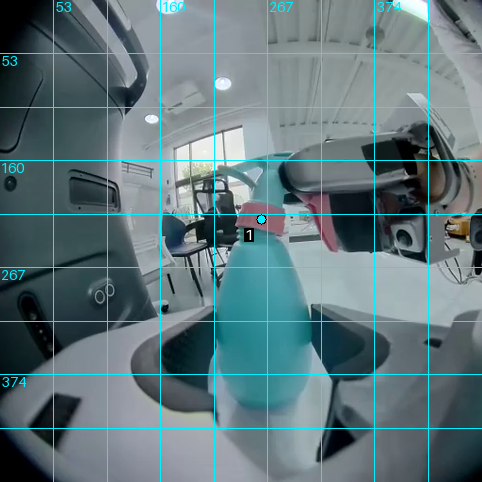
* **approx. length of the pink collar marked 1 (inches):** 1.3
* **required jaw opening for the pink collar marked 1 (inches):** 0.7
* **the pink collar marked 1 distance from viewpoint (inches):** 3.7
